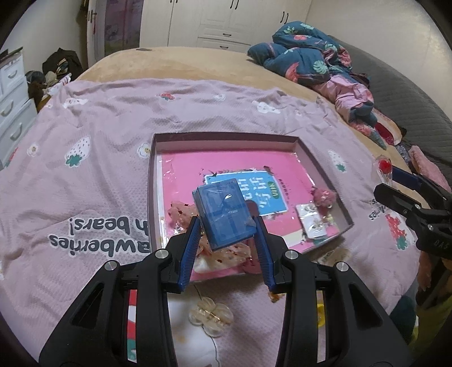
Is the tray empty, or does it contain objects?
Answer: The tray contains several objects.
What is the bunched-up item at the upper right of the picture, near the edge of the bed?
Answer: A bundle of patterned fabric
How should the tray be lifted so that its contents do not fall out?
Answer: It should be held firmly at opposite sides and kept level.
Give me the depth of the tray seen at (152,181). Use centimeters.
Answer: 22.5
